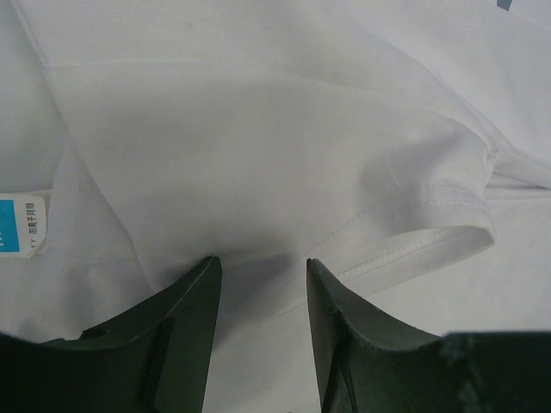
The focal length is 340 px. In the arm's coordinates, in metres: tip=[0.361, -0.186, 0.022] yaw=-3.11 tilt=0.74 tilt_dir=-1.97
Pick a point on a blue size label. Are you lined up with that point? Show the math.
Blue size label: pixel (9, 227)
Going straight down, the gripper lands at: (255, 257)
Gap right in the picture: about -0.092 m
Gap up in the picture: about 0.023 m
Picture right, in the arm's axes = (cos(yaw), sin(yaw)) = (cos(-3.11), sin(-3.11)) = (-1.000, -0.032)
Picture up, in the arm's axes = (-sin(yaw), cos(yaw)) = (0.032, -1.000)
Move = gap right * picture right + gap up * picture up = -0.092 * (-1.000, -0.032) + 0.023 * (0.032, -1.000) = (0.093, -0.020) m
Goal = tip + move = (0.361, -0.186) + (0.093, -0.020) = (0.454, -0.206) m
Length of the move = sqrt(0.093^2 + (-0.020)^2) = 0.095 m
Lined up (within 0.02 m)? 0.095 >= 0.02, so no
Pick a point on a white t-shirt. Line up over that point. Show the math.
White t-shirt: pixel (267, 135)
Going straight down, the gripper lands at: (255, 257)
Gap right in the picture: about 0.005 m
Gap up in the picture: about 0.056 m
Picture right, in the arm's axes = (cos(yaw), sin(yaw)) = (cos(-3.11), sin(-3.11)) = (-1.000, -0.032)
Picture up, in the arm's axes = (-sin(yaw), cos(yaw)) = (0.032, -1.000)
Move = gap right * picture right + gap up * picture up = 0.005 * (-1.000, -0.032) + 0.056 * (0.032, -1.000) = (-0.003, -0.056) m
Goal = tip + move = (0.361, -0.186) + (-0.003, -0.056) = (0.358, -0.242) m
Length of the move = sqrt((-0.003)^2 + (-0.056)^2) = 0.056 m
Lined up before the move (within 0.02 m)? 0.056 >= 0.02, so no
